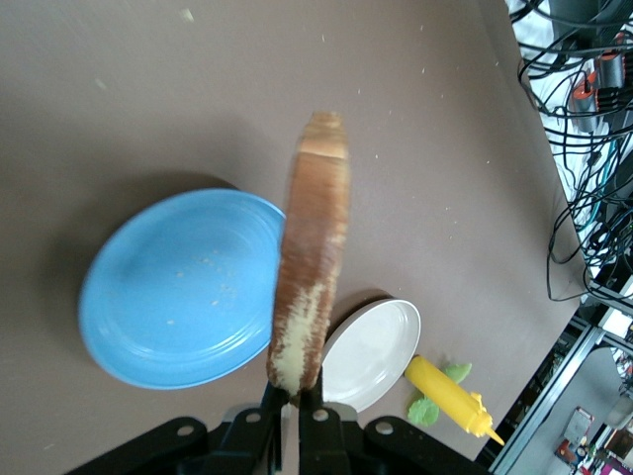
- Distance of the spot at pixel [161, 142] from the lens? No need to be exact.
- 29 cm.
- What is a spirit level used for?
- It is used to check whether a surface is perfectly horizontal or vertical.
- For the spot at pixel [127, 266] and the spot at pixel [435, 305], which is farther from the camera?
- The spot at pixel [435, 305].
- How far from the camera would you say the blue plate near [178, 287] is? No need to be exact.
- 34 cm.
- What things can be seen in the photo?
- There is a long bread roll, a blue plate, a white dish, a yellow squeeze bottle, something green, a tangle of cables and a black gripper.
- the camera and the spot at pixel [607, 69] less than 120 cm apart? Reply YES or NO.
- YES.
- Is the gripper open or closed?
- The gripper's jaws are nearly closed, with the end of a long item between or just beyond their tips.
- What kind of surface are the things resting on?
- They are on a plain, brownish-grey tabletop with a few crumbs scattered on it.
